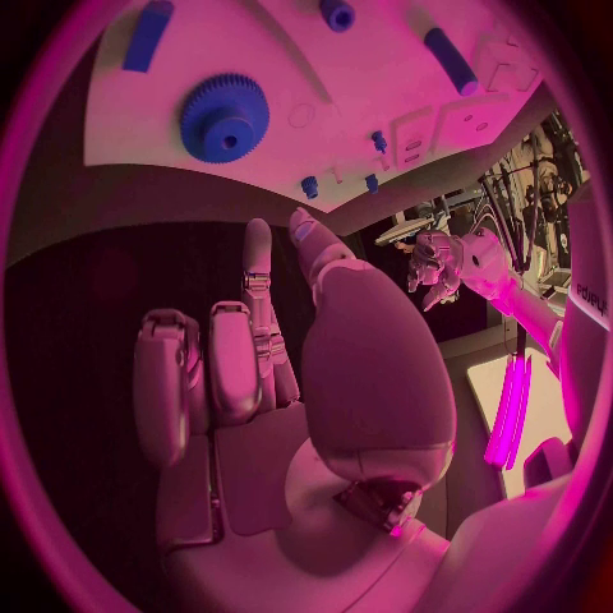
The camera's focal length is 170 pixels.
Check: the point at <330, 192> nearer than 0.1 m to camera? no
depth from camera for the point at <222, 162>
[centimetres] About 10.0 cm from the camera.
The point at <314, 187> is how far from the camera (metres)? The camera is 0.209 m from the point at <314, 187>.
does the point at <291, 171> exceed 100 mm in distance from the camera yes
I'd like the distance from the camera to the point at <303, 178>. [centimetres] Maybe 20.4 cm.
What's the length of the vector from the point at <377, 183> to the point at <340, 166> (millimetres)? roughly 88 mm
